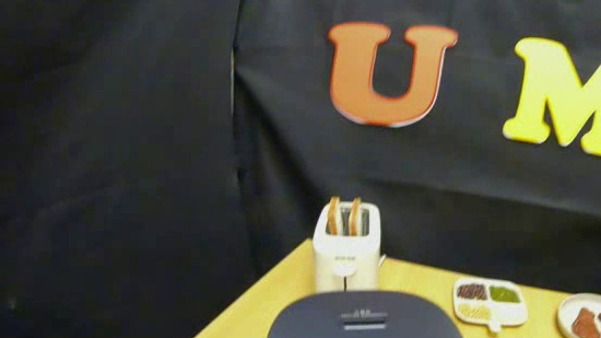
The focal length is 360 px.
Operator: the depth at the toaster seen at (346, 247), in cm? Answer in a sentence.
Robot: The camera is 54.7 cm from the toaster seen at (346, 247).
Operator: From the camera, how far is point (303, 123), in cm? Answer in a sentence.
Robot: Point (303, 123) sits about 90.3 cm away.
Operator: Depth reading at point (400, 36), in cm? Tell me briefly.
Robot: Roughly 75.3 cm from the viewpoint.
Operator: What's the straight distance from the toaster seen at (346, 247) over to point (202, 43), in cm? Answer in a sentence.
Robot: It's about 68.9 cm.
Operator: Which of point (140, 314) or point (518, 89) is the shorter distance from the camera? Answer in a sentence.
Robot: Point (518, 89) is nearer the lens.
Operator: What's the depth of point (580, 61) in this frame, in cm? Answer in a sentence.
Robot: I'd say 56.9 cm.
